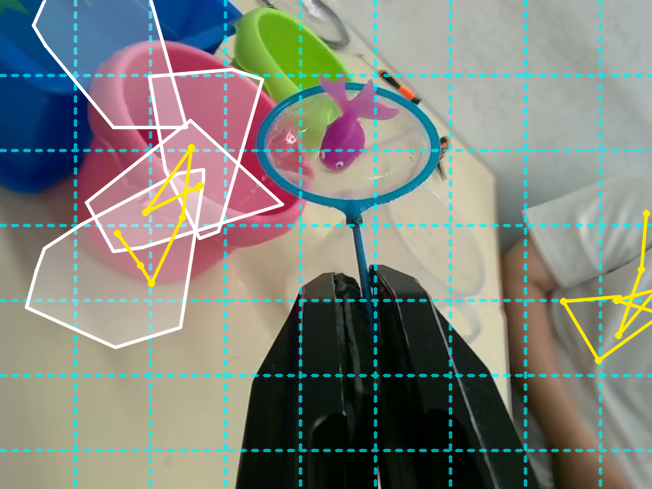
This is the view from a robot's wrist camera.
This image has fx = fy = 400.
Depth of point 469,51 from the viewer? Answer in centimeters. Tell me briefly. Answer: It's 69.3 cm away.
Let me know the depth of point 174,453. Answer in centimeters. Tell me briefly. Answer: Close to 19.4 cm.
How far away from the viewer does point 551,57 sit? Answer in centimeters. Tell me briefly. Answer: Approximately 66.6 cm.
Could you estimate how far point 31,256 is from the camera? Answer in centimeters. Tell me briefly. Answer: Its depth is about 20.3 cm.
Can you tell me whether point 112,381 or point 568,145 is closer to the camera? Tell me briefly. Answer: point 112,381
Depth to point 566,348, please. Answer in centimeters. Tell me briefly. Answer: 59.4 cm or so.
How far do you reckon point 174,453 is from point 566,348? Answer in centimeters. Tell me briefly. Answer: ~59.6 cm
